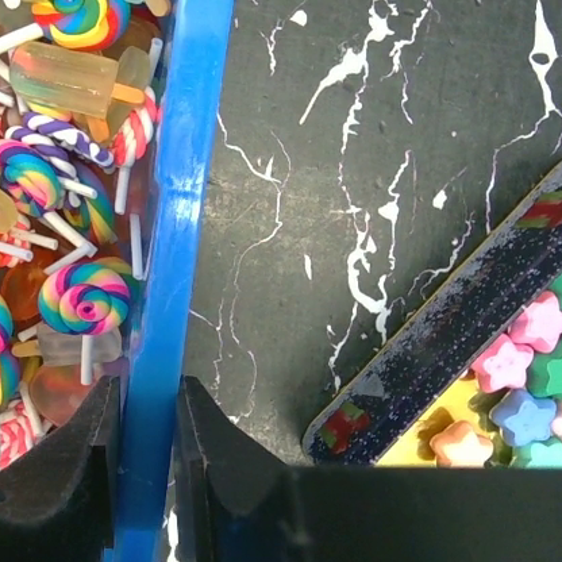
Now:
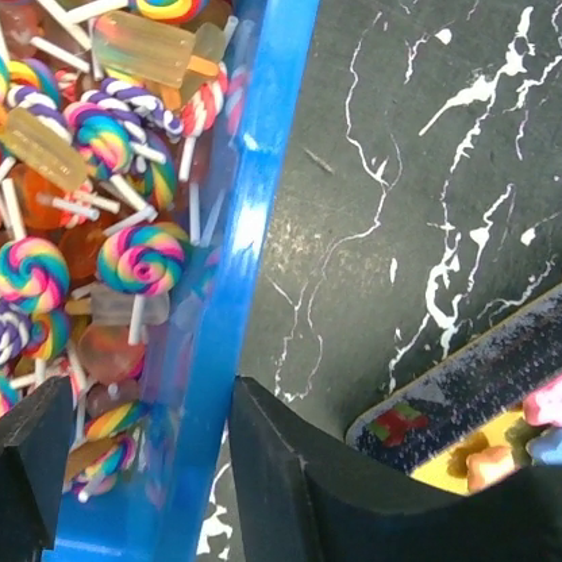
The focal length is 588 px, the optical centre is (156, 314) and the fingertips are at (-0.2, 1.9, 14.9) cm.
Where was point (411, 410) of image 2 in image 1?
[355, 408]
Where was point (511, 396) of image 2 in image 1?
[442, 380]
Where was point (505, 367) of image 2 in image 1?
[437, 346]
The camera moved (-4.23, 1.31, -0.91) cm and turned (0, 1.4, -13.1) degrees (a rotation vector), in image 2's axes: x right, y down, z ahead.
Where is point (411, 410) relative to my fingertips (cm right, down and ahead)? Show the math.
In image 1: (355, 408)
Lens distortion: small
Without the rotation = (355, 408) rotated by (0, -1.4, 13.1) degrees = (313, 448)
Shift in x = 313 - 411 = -98 px
Pixels from centre = 313 - 156 = 157 px
Depth = (focal length * move right - pixels from centre * move ahead) / shift = (588 * (-4.23) - 157 * (-0.91)) / (-98) = (-2487.24 - (-142.87)) / (-98) = -2344.37 / (-98) = 23.9 cm
Right of the camera = (x - centre x) * depth / focal length = (411 - 156) * 23.9 / 588 = 10.4 cm
Down from the camera = (y - centre y) * depth / focal length = (410 - 314) * 23.9 / 588 = 3.9 cm
Offset = (right, down, depth) - fingertips = (10.4, 3.9, 23.9) - (-0.2, 1.9, 14.9) = (10.6, 2.0, 9.0) cm
Would closing now pinch that exact spot? no
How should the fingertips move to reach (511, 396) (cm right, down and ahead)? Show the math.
In image 1: (442, 380)
Lens distortion: small
Without the rotation = (442, 380) rotated by (0, -1.4, 13.1) degrees = (403, 440)
Shift in x = 403 - 511 = -108 px
Pixels from centre = 403 - 156 = 247 px
Depth = (focal length * move right - pixels from centre * move ahead) / shift = (588 * (-4.23) - 247 * (-0.91)) / (-108) = (-2487.24 - (-224.77)) / (-108) = -2262.47 / (-108) = 20.9 cm
Right of the camera: about 12.8 cm
Down from the camera: about 3.0 cm
Offset = (right, down, depth) - fingertips = (12.8, 3.0, 20.9) - (-0.2, 1.9, 14.9) = (13.0, 1.1, 6.0) cm
Would closing now pinch that exact spot? no
